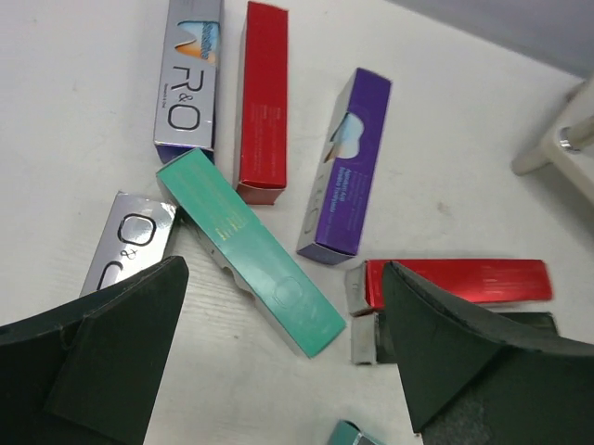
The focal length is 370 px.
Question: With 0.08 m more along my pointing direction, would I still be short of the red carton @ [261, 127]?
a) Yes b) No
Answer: a

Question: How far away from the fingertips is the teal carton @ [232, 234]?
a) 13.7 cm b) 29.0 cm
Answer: a

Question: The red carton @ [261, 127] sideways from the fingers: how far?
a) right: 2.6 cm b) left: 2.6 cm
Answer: b

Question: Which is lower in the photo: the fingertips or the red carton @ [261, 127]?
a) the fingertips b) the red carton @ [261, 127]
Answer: a

